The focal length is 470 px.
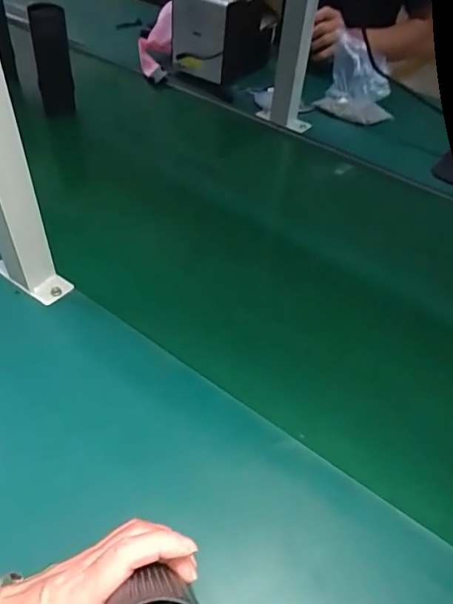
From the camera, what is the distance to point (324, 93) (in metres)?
0.92

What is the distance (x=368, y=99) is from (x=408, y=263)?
30.7cm

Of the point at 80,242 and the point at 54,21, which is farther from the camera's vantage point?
the point at 80,242

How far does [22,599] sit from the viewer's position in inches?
10.35

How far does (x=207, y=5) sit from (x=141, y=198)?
36.8 centimetres

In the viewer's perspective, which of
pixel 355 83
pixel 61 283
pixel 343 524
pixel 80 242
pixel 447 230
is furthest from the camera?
pixel 80 242

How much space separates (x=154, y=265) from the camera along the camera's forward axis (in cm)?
101.6

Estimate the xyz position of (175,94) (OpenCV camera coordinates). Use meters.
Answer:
(-0.100, -0.411, 0.935)

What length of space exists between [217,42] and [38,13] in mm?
312

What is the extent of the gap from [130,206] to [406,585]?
0.81 metres

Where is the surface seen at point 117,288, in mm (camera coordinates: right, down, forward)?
(-241, -30, 1041)

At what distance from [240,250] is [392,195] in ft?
1.09

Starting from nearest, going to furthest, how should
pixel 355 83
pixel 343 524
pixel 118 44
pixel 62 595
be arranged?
pixel 62 595 < pixel 343 524 < pixel 355 83 < pixel 118 44

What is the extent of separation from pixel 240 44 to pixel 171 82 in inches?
6.16

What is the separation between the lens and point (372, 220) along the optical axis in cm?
85.8

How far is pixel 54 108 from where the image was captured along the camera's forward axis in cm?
89.5

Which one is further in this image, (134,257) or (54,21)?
(134,257)

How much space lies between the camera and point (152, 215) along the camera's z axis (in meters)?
0.96

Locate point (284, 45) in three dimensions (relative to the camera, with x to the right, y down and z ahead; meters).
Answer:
(0.096, -0.425, 0.782)

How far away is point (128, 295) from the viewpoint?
1.04 meters

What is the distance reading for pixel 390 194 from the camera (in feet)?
2.72

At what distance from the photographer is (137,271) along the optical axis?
3.363 feet

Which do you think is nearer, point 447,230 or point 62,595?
point 62,595
